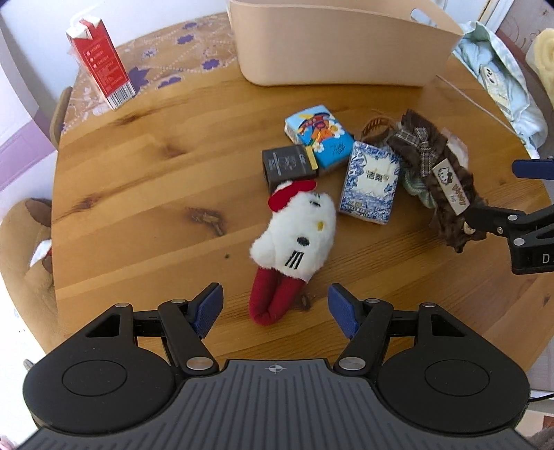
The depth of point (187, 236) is 18 centimetres.
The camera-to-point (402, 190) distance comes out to 21 centimetres.
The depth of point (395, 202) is 20 centimetres.
